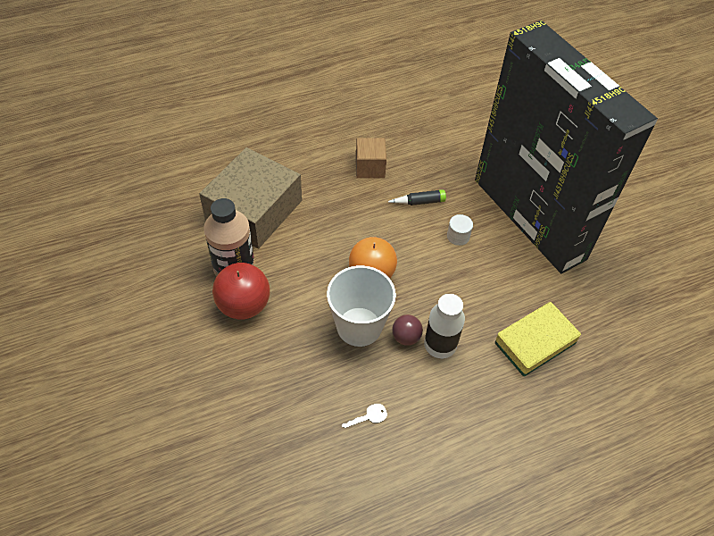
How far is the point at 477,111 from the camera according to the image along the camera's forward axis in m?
1.198

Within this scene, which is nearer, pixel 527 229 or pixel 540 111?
pixel 540 111

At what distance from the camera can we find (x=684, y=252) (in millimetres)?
1039

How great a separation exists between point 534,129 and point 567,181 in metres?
0.081

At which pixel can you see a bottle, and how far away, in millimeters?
(228, 236), 910 millimeters

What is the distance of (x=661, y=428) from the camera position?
88.1cm

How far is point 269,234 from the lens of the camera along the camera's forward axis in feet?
3.377

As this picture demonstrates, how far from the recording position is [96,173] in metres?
1.093

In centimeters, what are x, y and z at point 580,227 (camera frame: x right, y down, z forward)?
(28.9, -5.2, 92.6)

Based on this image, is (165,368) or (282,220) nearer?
(165,368)

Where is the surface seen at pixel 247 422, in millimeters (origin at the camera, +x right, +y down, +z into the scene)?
(-133, 187, 870)

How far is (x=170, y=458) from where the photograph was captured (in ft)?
2.759

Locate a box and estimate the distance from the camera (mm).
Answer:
(256,192), 1003 mm

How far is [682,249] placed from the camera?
3.417ft

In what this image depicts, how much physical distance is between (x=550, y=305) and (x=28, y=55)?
3.194ft

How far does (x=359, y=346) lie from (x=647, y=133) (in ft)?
1.416

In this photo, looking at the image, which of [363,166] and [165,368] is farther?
[363,166]

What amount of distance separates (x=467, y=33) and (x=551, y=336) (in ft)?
2.143

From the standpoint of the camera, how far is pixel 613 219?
1.071 metres
